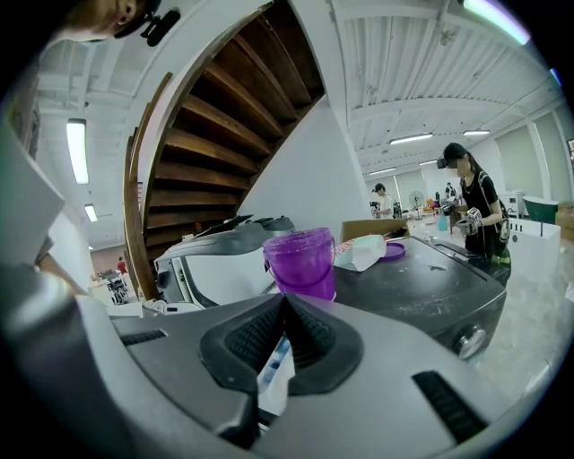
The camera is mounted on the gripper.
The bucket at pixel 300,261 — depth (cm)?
Close to 25.4 centimetres.
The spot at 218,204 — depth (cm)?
Close to 166.3 centimetres.
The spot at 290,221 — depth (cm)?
Close to 144.0 centimetres.
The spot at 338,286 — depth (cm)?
Close to 33.8 centimetres.
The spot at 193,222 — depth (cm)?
Close to 148.1 centimetres.
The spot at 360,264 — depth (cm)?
Close to 38.2 centimetres.
